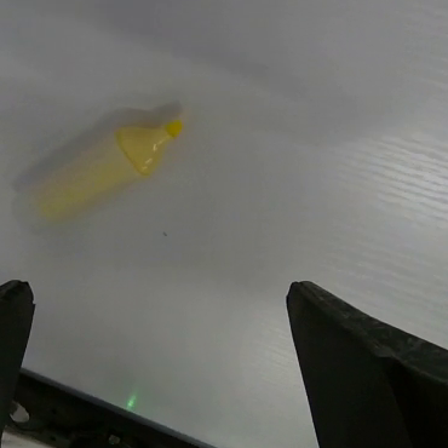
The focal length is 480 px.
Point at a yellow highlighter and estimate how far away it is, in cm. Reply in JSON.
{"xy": [127, 155], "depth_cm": 19.9}
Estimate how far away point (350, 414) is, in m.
0.097
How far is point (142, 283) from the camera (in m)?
0.249
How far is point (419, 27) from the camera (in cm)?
14.2
